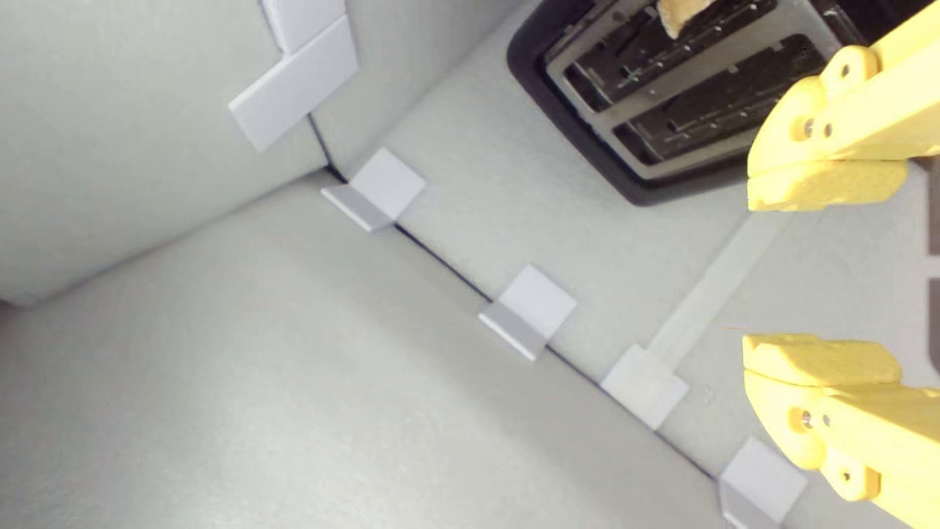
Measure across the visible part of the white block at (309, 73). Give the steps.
Actual size ≈ 12.9 cm
Endpoints: (242, 129), (352, 39)
Apparent size = √((352 - 242)² + (129 - 39)²) = 142 px
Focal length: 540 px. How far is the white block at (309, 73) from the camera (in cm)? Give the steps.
Distance from the camera = focal length × actual size / apparent size = 540 × 12.9 / 142 = 49.1 cm
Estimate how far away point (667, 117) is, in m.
0.544
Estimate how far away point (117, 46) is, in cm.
32.4
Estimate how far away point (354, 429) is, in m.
0.402
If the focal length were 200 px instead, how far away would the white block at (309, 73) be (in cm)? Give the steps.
Distance from the camera = focal length × actual size / apparent size = 200 × 12.9 / 142 = 18.2 cm
